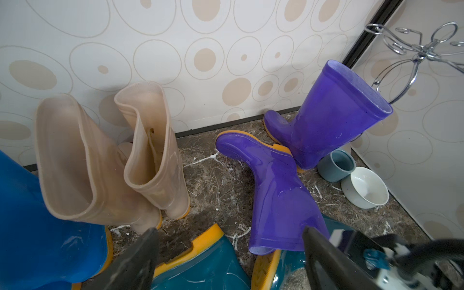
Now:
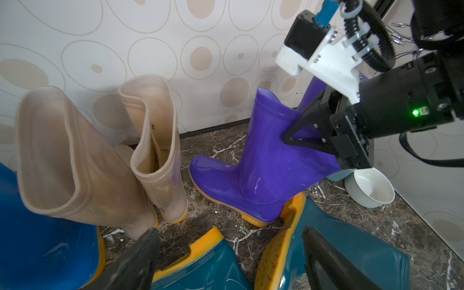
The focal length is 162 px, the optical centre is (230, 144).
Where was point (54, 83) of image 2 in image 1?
[62, 83]
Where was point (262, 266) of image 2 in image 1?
[259, 261]
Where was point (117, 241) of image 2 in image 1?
[124, 234]
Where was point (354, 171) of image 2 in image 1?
[351, 173]
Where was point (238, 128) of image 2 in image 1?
[239, 127]
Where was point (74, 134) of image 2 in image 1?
[88, 142]
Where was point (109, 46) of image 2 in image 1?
[115, 47]
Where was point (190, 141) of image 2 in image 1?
[192, 139]
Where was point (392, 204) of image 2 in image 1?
[386, 205]
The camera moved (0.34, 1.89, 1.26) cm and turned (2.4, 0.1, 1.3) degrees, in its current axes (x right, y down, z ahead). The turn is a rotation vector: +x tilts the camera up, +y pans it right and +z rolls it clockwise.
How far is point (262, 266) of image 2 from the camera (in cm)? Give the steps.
Match in image 1: (259, 261)
Lens distortion: small, but non-square pixels can throw off triangulation
Depth by eye ≈ 31.2 cm
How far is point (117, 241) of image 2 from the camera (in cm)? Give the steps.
Match in image 1: (124, 234)
Lens distortion: small, but non-square pixels can throw off triangulation
Depth by eye ≈ 34.2 cm
